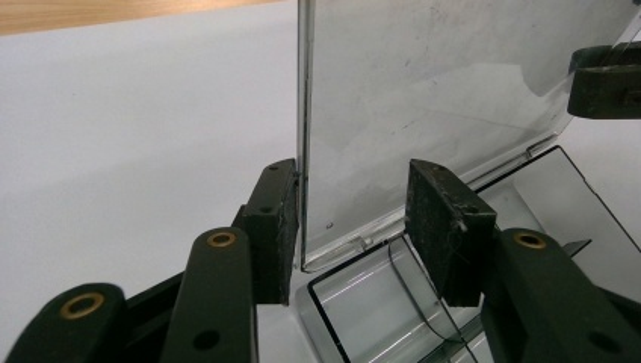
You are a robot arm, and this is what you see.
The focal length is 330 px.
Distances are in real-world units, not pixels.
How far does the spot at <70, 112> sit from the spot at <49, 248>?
0.075 m
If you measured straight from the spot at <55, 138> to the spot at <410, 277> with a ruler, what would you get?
0.207 m
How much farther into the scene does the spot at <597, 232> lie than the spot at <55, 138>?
0.026 m
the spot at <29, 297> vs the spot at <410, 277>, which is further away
the spot at <410, 277>
